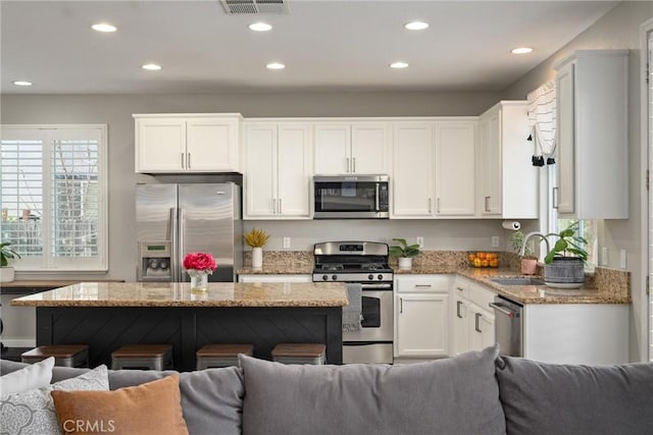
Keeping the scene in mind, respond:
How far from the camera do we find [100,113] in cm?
631

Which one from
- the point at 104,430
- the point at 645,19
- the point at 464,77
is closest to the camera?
the point at 104,430

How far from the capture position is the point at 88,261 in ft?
20.7

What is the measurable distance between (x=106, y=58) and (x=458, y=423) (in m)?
4.16

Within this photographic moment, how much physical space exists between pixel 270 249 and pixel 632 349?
367 cm

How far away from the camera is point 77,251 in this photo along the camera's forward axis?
6309 mm

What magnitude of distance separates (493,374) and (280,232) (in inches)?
172

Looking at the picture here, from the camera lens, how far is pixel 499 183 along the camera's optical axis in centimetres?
521

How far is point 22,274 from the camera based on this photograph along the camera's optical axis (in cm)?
629

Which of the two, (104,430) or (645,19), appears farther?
(645,19)

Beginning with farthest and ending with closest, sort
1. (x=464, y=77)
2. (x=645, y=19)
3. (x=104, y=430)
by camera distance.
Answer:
1. (x=464, y=77)
2. (x=645, y=19)
3. (x=104, y=430)

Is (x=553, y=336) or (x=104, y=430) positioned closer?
(x=104, y=430)

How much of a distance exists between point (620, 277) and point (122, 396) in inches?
118

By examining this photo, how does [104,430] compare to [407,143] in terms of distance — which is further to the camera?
[407,143]

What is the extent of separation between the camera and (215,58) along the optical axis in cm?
486

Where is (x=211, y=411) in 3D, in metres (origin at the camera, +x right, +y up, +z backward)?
(-0.39, -0.66, -2.02)

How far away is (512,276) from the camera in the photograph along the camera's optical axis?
4945 millimetres

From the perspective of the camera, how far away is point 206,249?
5.55 m

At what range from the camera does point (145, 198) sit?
5.55 metres

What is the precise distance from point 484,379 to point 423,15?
2583mm

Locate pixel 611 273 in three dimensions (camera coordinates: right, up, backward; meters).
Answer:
(1.78, -0.35, -3.74)

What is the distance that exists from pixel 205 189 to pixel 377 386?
3832 millimetres

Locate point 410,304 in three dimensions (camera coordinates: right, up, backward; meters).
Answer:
(0.79, -0.82, -5.63)
